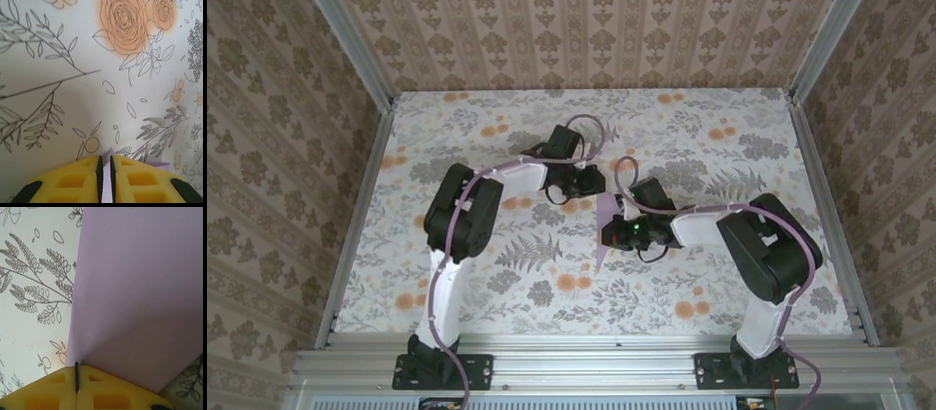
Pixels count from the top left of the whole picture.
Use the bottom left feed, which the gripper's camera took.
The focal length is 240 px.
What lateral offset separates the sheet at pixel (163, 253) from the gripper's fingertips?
right by 0.024 m
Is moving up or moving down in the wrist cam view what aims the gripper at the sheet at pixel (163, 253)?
up
